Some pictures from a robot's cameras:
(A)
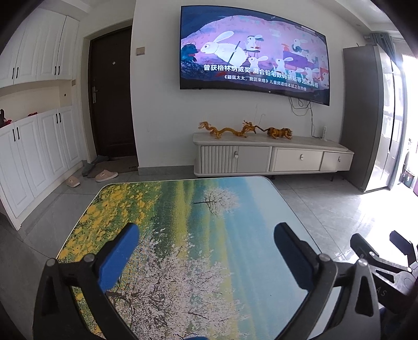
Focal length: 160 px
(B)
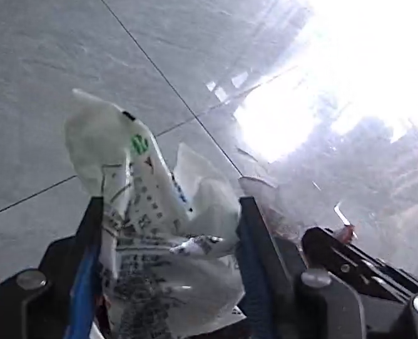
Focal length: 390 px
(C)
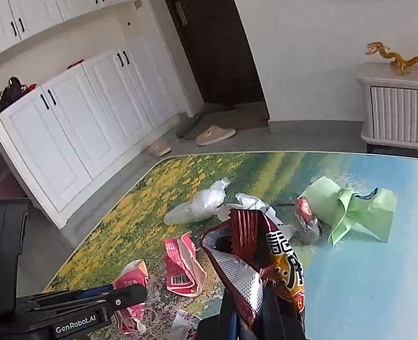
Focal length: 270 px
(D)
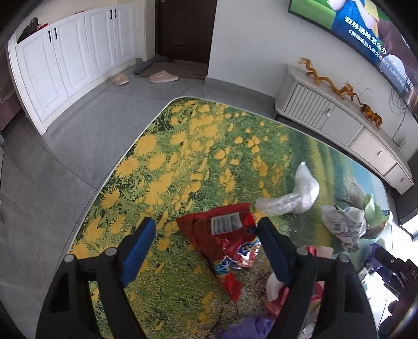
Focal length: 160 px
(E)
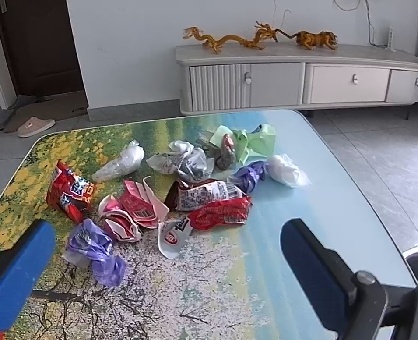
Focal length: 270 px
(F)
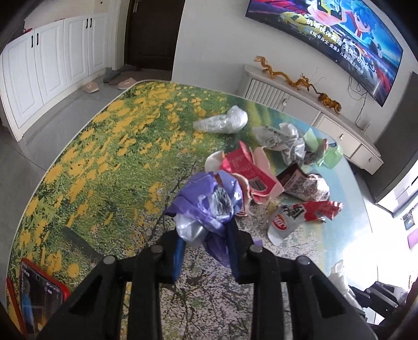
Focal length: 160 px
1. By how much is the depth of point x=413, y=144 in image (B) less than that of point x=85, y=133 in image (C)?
1.8 feet
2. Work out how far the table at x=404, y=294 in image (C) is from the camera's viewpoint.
0.5 feet
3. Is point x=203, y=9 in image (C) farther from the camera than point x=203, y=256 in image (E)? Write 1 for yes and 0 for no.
1
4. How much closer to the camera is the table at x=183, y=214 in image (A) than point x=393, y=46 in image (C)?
1.7 feet
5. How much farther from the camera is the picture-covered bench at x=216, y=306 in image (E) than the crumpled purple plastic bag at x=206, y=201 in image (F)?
0.5 feet
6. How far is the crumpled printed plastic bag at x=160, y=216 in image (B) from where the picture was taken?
0.3 feet
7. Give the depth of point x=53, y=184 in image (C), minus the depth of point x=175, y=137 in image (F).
4.8 feet
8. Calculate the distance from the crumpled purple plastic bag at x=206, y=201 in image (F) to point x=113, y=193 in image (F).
0.4 feet
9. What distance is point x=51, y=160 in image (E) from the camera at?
1.5 feet
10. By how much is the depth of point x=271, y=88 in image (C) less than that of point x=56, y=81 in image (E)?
1.6 feet
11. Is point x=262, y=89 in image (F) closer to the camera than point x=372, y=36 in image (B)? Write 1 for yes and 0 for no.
1
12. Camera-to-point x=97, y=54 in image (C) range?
6.9 feet
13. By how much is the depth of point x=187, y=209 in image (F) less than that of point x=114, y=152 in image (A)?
6.5 feet
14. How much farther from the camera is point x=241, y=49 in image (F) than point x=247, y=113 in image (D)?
2.1 feet
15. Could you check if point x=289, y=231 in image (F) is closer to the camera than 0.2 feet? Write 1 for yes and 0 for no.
0
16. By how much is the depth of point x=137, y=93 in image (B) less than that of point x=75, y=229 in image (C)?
2.5 feet
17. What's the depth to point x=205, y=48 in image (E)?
4.2 feet
